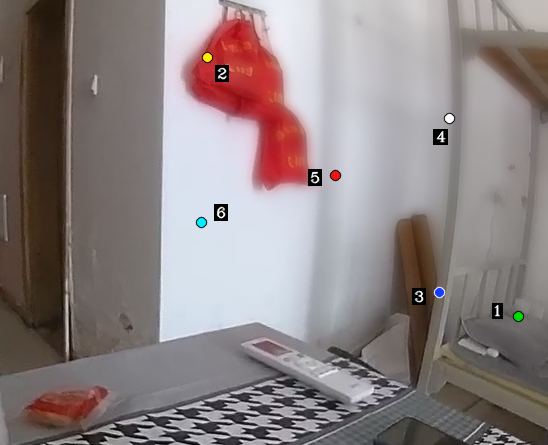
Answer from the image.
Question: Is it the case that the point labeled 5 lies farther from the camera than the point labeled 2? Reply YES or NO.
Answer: YES

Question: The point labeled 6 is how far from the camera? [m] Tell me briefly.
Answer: 1.58 meters from the camera.

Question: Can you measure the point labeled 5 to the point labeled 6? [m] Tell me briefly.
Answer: They're about 0.70 meters apart.

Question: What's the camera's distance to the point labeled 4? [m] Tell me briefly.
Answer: It's 2.49 meters away.

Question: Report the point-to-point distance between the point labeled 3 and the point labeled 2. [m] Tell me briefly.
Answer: The distance is about 1.02 meters.

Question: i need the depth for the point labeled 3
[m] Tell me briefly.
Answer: Around 1.50 meters.

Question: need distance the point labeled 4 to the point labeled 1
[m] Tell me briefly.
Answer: Estimated: 1.15 meters.

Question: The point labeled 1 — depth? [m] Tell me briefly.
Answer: The point labeled 1 sits about 1.79 meters away.

